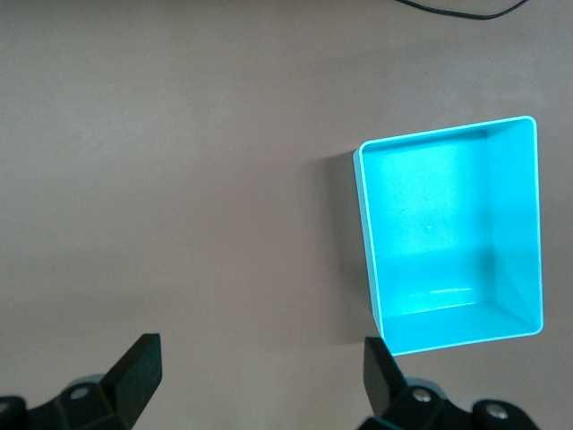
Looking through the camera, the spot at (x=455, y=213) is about 59 cm away.
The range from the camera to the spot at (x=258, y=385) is 64 cm.
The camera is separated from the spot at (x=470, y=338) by 52 cm.
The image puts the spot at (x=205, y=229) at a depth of 59 cm.
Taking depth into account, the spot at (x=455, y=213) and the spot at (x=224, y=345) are 47 cm apart.
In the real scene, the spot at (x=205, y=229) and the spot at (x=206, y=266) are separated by 6 cm, point to point.
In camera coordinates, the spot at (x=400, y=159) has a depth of 57 cm.
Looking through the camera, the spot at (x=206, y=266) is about 60 cm away.
